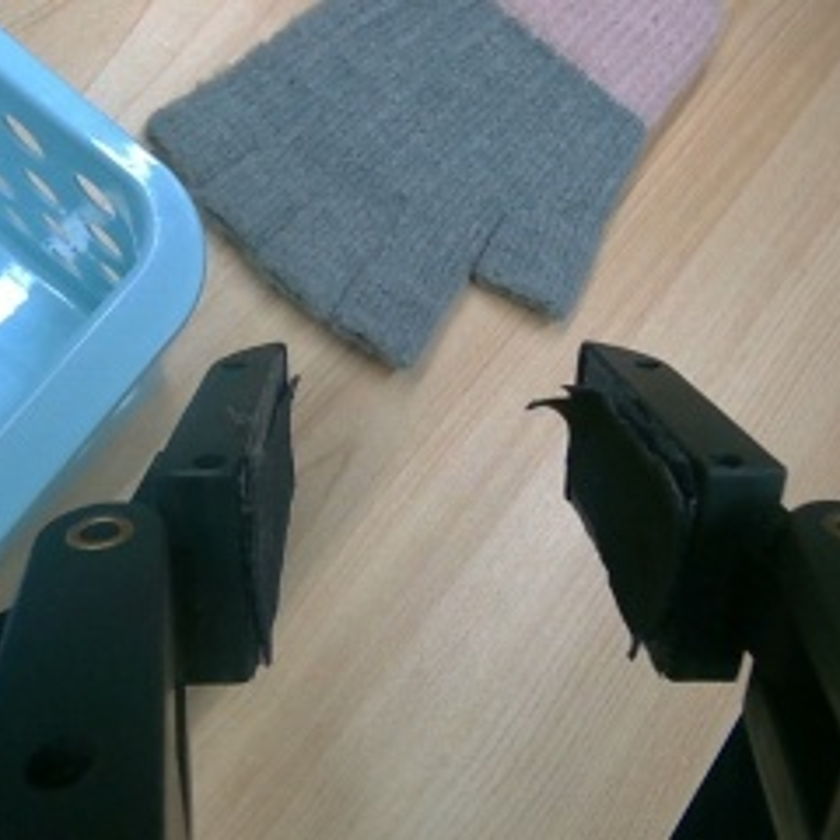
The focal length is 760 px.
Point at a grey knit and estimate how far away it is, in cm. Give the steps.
Pixel: (404, 152)
Endpoints: (266, 47), (575, 298)
Size in the image = √((575 - 266)² + (298 - 47)²) = 398 px
Real size ≈ 10.9 cm
Depth = focal length · real size / size in the image = 760 · 10.9 / 398 = 20.8 cm
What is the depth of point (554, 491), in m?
0.20
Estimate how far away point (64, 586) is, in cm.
6.8
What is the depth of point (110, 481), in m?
0.18
